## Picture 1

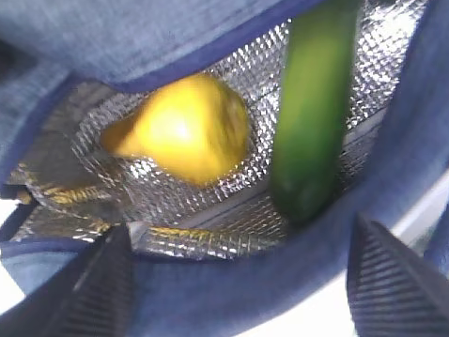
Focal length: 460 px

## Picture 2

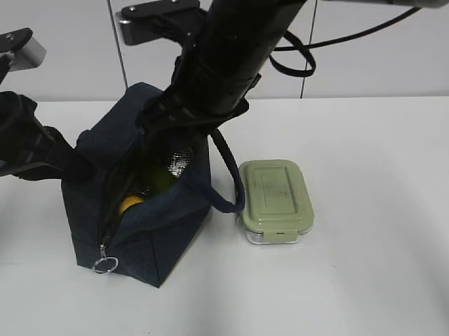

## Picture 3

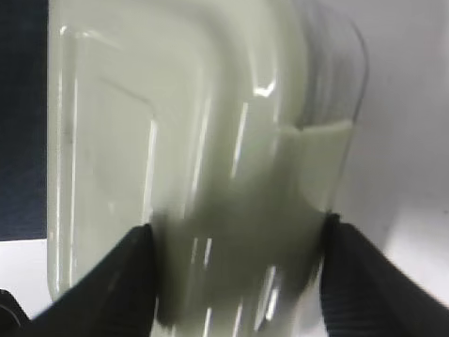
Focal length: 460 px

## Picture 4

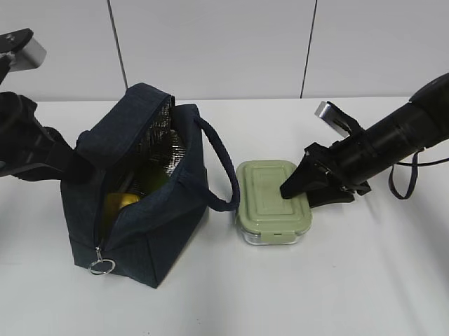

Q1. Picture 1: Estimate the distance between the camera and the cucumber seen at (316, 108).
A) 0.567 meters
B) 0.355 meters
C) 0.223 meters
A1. C)

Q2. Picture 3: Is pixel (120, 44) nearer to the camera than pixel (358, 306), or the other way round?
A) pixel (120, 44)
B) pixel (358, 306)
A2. B)

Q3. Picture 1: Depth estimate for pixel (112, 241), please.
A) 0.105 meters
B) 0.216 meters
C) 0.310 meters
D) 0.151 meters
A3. A)

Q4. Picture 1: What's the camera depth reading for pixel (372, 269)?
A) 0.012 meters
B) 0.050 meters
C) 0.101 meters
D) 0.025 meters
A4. C)

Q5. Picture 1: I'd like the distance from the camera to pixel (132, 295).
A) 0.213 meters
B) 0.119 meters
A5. B)

